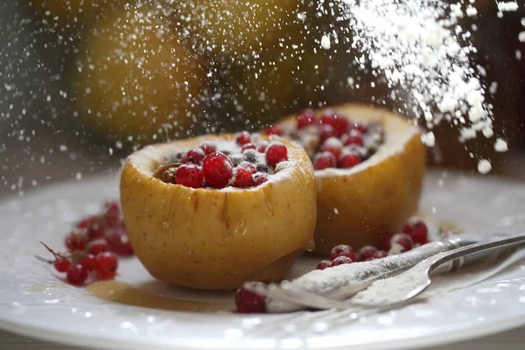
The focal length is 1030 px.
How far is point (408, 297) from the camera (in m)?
0.347
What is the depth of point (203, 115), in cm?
49.1
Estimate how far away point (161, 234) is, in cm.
38.7
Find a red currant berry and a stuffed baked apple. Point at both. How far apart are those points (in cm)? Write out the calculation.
Red currant berry: pixel (217, 169), depth ≈ 38.2 cm
Stuffed baked apple: pixel (219, 209), depth ≈ 37.7 cm
Gap in the image plane ≈ 1.5 cm
Depth gap = 38.2 − 37.7 = 0.5 cm
Straight-line distance = √(gap in the image plane² + depth gap²) = √(1.5² + 0.5²) = 1.6 cm
